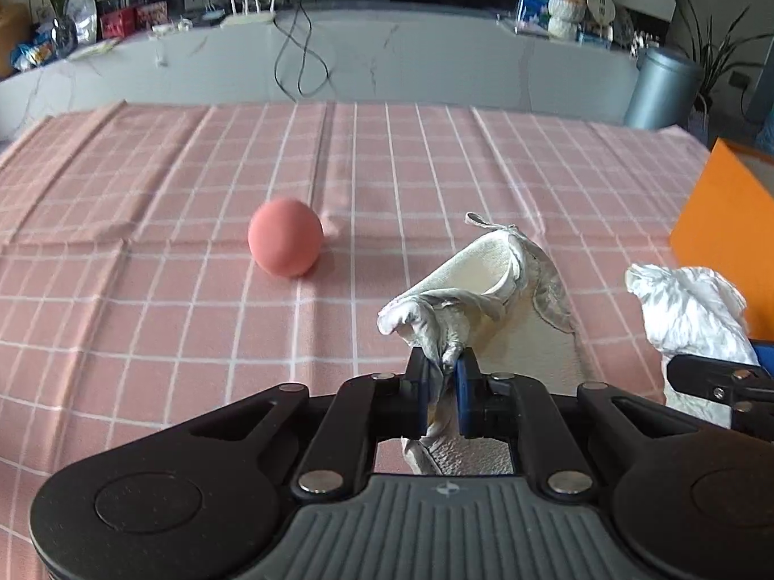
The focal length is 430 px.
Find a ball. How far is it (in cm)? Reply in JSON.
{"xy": [284, 237], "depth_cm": 26.1}
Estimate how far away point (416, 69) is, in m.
1.414
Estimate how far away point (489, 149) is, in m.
0.459
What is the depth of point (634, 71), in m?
1.507
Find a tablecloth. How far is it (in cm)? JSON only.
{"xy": [160, 195], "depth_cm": 33.4}
